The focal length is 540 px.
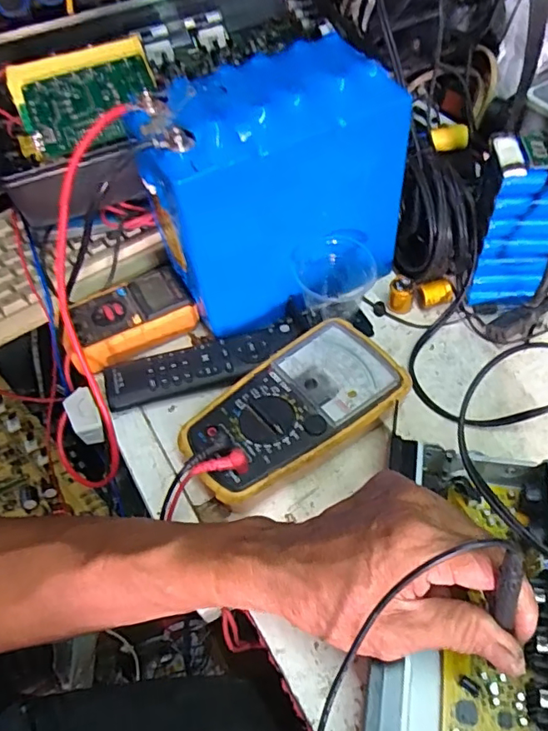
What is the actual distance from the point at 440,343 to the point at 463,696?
26.9 cm

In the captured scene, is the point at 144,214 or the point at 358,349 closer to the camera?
the point at 358,349

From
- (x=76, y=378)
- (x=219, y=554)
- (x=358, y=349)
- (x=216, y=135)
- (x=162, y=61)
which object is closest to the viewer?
(x=219, y=554)

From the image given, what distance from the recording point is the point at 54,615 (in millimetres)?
315

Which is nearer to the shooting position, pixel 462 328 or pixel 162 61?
pixel 462 328

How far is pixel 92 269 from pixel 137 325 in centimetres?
9.7

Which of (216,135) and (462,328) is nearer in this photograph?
(216,135)

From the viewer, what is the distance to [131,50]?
1.748 feet

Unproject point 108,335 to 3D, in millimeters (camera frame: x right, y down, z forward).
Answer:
(-138, -23, 460)

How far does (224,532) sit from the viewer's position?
308mm

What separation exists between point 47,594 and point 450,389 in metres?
0.322

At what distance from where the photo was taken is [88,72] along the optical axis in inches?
20.19

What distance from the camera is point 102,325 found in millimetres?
464

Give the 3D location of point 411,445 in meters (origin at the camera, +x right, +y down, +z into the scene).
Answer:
(0.092, 0.054, 0.352)

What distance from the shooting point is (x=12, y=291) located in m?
0.506

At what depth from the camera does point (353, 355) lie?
0.406 meters

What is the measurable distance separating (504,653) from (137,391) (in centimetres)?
31.3

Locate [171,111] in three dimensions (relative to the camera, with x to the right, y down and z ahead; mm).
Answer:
(-69, -169, 384)

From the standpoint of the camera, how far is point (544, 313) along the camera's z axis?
1.496 feet

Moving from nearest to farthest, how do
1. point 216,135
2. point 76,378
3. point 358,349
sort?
point 216,135
point 358,349
point 76,378

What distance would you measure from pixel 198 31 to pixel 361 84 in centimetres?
29.1

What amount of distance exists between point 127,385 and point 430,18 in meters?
0.458

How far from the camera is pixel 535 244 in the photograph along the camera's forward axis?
42.5cm
